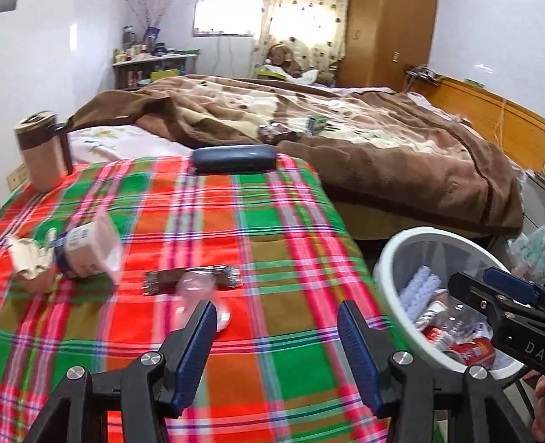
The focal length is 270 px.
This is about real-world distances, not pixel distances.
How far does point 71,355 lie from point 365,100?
1.951 m

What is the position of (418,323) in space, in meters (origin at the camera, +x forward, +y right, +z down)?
(0.282, 0.180, 0.124)

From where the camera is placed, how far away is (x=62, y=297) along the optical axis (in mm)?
202

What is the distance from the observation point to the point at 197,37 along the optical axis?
2146mm

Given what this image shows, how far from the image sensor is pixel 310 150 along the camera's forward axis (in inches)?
27.01

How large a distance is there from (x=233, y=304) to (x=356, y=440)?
153 mm

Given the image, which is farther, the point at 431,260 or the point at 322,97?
the point at 322,97

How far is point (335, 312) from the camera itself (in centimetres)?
22.8

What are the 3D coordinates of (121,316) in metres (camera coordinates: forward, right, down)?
(0.201, -0.134, 0.081)

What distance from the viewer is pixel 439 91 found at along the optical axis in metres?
1.545

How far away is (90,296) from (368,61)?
229.8 cm

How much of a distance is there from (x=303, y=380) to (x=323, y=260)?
0.133 meters

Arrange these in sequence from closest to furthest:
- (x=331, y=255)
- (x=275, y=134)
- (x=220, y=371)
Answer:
(x=220, y=371) → (x=331, y=255) → (x=275, y=134)

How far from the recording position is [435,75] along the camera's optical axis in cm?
154.6

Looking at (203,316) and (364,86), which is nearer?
(203,316)

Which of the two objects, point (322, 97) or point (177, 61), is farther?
point (177, 61)

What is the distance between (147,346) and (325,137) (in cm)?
81.4

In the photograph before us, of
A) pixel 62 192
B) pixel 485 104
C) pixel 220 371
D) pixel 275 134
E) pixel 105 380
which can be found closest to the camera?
pixel 105 380

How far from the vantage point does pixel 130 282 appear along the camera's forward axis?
0.762 ft

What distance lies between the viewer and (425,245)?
34.8cm

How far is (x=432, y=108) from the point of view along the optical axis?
1.455m

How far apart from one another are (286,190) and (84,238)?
0.910 ft

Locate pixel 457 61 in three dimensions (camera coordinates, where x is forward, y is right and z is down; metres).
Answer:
(1.385, 1.348, -1.214)
